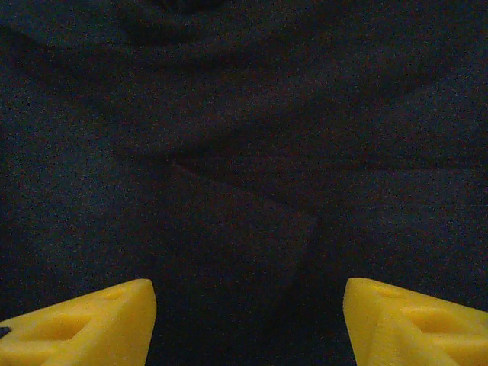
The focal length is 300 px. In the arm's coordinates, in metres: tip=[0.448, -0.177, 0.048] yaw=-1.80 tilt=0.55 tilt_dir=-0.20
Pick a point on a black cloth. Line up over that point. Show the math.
Black cloth: at (248, 155)
Where the gripper would land: (250, 278)
Offset right in the picture ~ 0.000 m
Offset up in the picture ~ 0.048 m
Picture right, in the arm's axes = (cos(yaw), sin(yaw)) = (cos(-1.80), sin(-1.80)) = (-0.227, -0.974)
Picture up, in the arm's axes = (-sin(yaw), cos(yaw)) = (0.974, -0.227)
Move = offset right * picture right + offset up * picture up = 0.000 * (-0.227, -0.974) + 0.048 * (0.974, -0.227) = (0.047, -0.011) m
Goal = tip + move = (0.448, -0.177) + (0.047, -0.011) = (0.495, -0.188) m
Length of the move = sqrt(0.047**2 + (-0.011)**2) = 0.048 m
Lined up already (within 0.02 m)? 0.048 >= 0.02, so no
